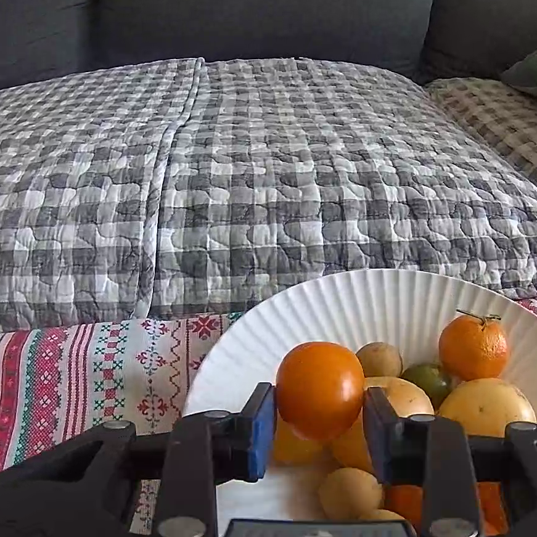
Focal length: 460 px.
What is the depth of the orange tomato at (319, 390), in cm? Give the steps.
Actual size ≈ 3.3 cm
Edges: (319, 342), (319, 441)
Size in pixels = 441 - 342 = 99 px
Distance from the camera = focal length * actual size / size in pixels = 460 * 3.3 / 99 = 15.3 cm
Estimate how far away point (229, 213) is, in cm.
30.0
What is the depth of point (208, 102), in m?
0.487
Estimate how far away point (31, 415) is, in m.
0.217
